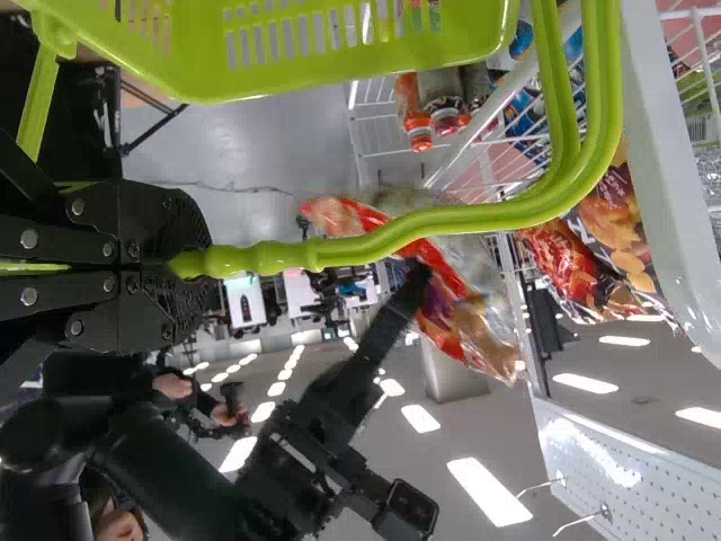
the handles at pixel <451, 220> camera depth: 153 mm
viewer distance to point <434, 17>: 274 mm
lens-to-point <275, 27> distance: 303 mm
